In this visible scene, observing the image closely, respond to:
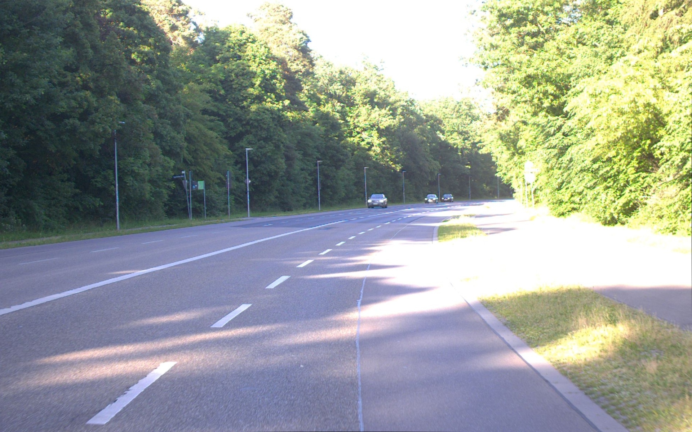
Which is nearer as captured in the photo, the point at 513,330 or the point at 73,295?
the point at 513,330

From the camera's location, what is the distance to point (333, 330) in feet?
45.4

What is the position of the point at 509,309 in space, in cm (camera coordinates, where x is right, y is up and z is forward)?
(220, -129, 1647)

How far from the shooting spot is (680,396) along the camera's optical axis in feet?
30.4

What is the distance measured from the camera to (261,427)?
8108mm

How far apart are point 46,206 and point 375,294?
3722cm

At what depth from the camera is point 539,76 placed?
59.0m

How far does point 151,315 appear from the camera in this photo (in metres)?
15.4

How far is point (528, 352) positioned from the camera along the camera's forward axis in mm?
12184

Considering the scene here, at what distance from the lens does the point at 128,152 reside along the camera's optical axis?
62066 mm

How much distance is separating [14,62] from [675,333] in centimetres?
3083

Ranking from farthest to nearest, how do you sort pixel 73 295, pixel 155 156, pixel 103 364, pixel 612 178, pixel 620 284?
pixel 155 156
pixel 612 178
pixel 620 284
pixel 73 295
pixel 103 364

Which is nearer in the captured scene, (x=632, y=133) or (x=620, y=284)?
(x=620, y=284)

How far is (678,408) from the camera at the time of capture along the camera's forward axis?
8.72m

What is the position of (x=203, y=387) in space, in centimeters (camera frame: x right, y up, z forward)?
(-111, -138, 976)

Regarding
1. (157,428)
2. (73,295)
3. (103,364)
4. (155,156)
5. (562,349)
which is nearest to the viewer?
(157,428)

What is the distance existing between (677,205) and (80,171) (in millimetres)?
31100

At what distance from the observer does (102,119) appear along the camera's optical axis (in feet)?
173

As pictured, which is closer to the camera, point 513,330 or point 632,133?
point 513,330

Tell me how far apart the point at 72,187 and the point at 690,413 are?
52.2 m

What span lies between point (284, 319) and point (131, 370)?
15.6 feet

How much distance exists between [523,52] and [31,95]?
25.2 meters

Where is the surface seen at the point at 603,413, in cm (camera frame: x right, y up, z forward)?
(185, -144, 882)
